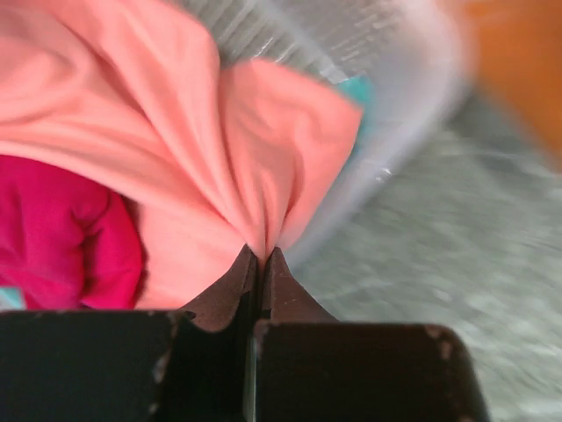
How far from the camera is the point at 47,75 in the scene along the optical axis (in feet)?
0.632

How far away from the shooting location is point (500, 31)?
242 mm

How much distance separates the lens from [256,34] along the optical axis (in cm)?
26.8

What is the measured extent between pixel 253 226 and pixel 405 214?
0.175m

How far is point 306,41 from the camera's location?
10.36 inches

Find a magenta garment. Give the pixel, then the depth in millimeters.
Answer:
(61, 229), 179 millimeters

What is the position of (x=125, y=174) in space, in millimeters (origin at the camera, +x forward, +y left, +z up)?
(178, 80, 20)

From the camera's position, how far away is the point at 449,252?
0.919 ft

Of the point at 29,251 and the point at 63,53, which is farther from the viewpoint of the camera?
the point at 63,53

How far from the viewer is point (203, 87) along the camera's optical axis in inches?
7.35

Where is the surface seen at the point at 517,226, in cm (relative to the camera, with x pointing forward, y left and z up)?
(26.8, -18.8, -1.0)

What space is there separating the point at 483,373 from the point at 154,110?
33.0cm

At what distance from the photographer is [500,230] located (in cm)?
27.1

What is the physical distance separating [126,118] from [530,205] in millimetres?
293

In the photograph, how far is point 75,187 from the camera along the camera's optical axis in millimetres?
183

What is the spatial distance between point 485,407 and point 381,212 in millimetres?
261

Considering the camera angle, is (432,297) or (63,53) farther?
(432,297)

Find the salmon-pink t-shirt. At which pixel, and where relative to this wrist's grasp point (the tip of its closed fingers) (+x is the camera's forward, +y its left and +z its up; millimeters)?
(219, 149), offset (21, 24, 49)

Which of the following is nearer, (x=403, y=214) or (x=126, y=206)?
(x=126, y=206)
